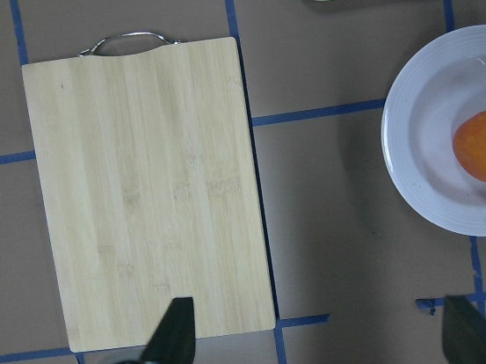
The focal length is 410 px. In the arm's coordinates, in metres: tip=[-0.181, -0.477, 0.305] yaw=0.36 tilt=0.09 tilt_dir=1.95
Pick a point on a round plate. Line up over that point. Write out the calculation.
Round plate: at (477, 69)
Where the gripper would land: (297, 203)
Error right in the image ~ 0.199 m
Error up in the image ~ 0.147 m
Image right, in the arm's axes = (cos(yaw), sin(yaw)) = (cos(0.36), sin(0.36)) = (0.936, 0.352)
Image up, in the arm's axes = (-sin(yaw), cos(yaw)) = (-0.352, 0.936)
Move = error right * image right + error up * image up = 0.199 * (0.936, 0.352) + 0.147 * (-0.352, 0.936) = (0.135, 0.208) m
New position = tip + move = (-0.181, -0.477) + (0.135, 0.208) = (-0.046, -0.269) m
Length of the move = sqrt(0.135**2 + 0.208**2) = 0.248 m
Lined up before the move (within 0.02 m)? 0.248 >= 0.02, so no
